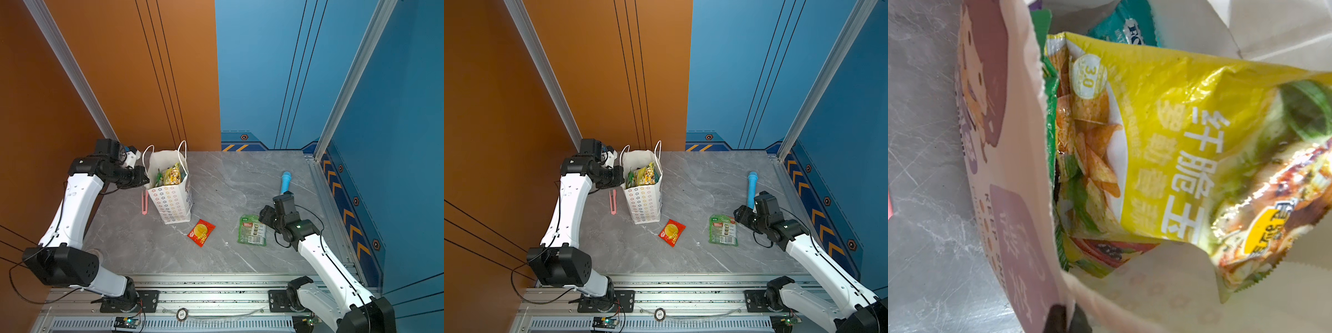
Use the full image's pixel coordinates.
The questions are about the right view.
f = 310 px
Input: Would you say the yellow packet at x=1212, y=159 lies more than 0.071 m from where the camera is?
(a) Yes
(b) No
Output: (a)
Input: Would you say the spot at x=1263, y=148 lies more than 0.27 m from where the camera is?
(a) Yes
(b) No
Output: (b)
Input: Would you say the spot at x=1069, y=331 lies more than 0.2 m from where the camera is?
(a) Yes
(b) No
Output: (b)
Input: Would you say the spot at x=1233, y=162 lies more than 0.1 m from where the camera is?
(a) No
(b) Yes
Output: (b)
